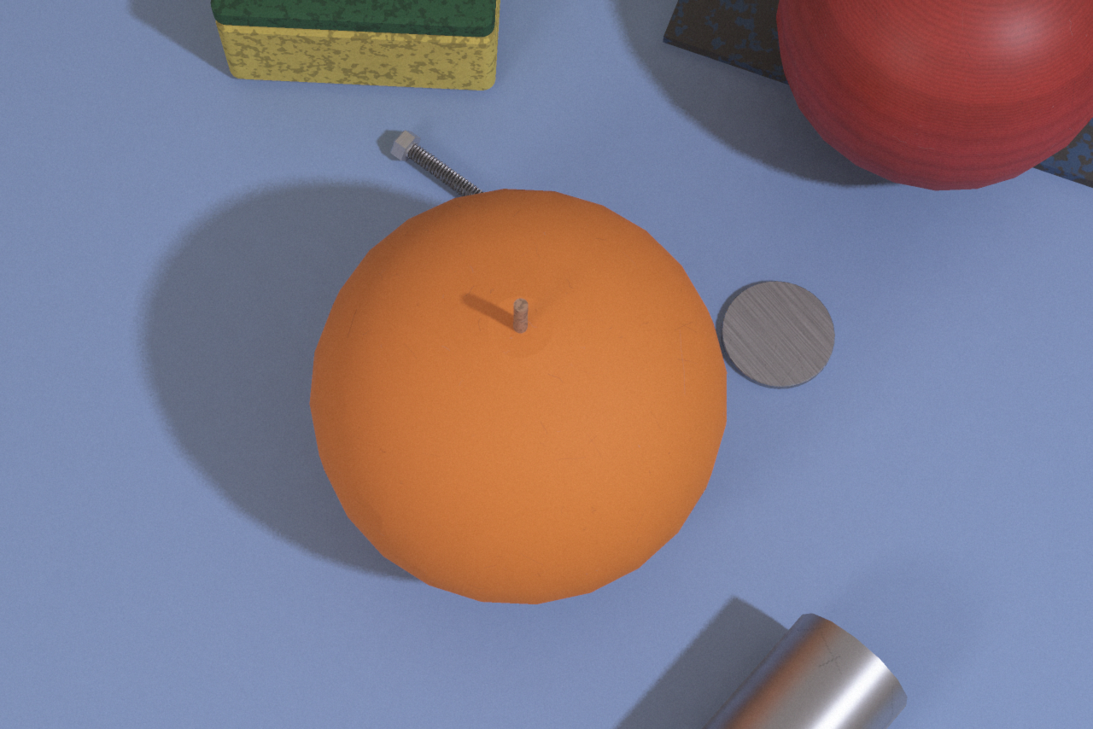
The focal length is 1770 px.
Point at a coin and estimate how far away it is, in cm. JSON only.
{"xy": [778, 335], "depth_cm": 39.1}
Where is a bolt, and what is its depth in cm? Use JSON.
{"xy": [431, 164], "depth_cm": 40.1}
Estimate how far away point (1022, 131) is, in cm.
35.7
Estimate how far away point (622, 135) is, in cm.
41.0
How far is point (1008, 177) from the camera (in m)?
0.376
